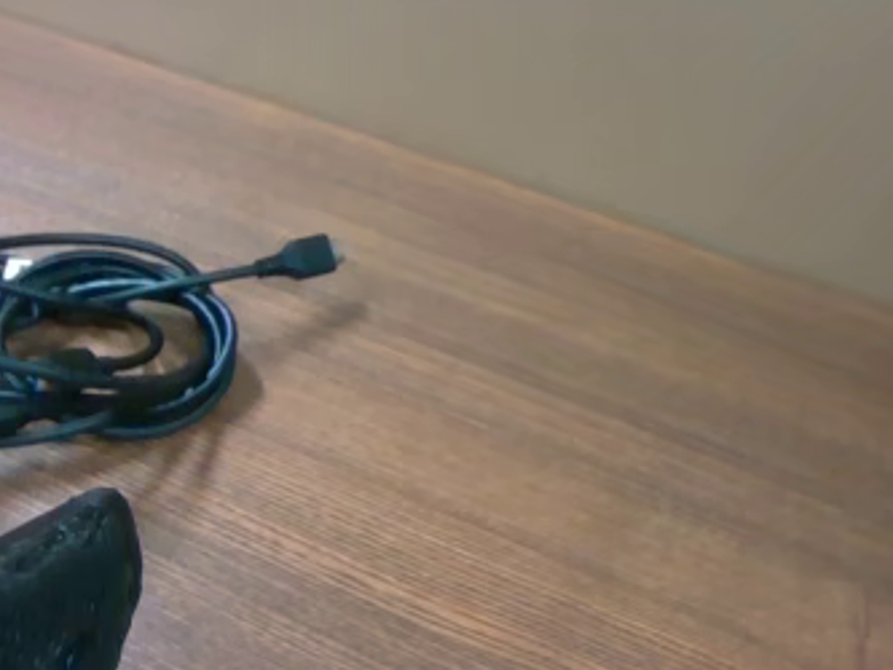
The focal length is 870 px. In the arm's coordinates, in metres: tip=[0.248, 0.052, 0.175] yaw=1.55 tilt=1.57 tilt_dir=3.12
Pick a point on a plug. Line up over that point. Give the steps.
Plug: at (312, 258)
Spot straight below the gripper: below the picture
Error right in the picture ≈ -0.093 m
Error up in the picture ≈ 0.313 m
Picture right, in the arm's axes = (cos(yaw), sin(yaw)) = (cos(1.55), sin(1.55)) = (0.021, 1.000)
Picture up, in the arm's axes = (-sin(yaw), cos(yaw)) = (-1.000, 0.021)
Move = error right × picture right + error up × picture up = -0.093 × (0.021, 1.000) + 0.313 × (-1.000, 0.021) = (-0.315, -0.086) m
Goal = tip + move = (0.248, 0.052) + (-0.315, -0.086) = (-0.067, -0.034) m
Length of the move = √((-0.315)² + (-0.086)²) = 0.327 m
Lined up to begin with (within 0.02 m)? 0.327 ≥ 0.02, so no
